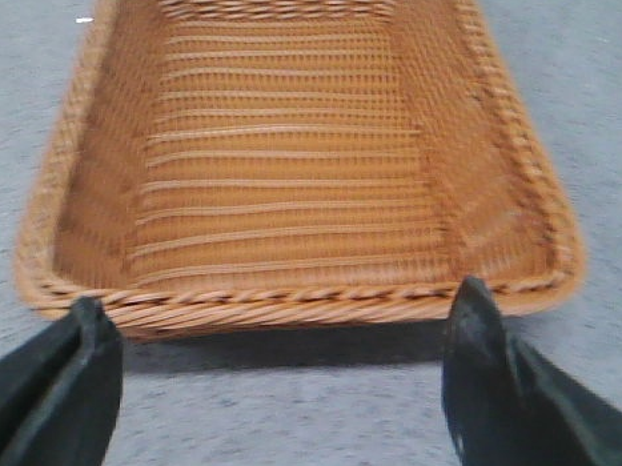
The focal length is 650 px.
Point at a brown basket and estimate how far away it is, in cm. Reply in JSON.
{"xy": [295, 143], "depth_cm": 40.4}
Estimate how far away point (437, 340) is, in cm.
32.6
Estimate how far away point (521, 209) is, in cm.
31.7
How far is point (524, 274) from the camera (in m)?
0.297
